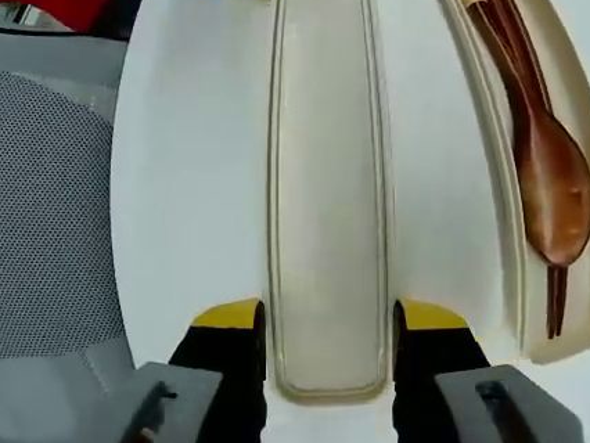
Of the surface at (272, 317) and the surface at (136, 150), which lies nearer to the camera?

surface at (272, 317)

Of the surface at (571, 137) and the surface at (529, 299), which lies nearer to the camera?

surface at (571, 137)

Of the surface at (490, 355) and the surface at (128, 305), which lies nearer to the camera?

surface at (490, 355)

